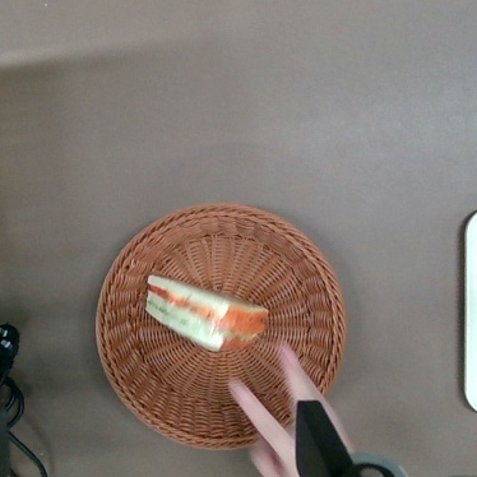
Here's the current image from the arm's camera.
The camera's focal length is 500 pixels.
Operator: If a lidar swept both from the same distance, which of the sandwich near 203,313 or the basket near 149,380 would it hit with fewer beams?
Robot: the sandwich
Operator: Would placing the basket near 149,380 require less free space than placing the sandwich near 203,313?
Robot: no
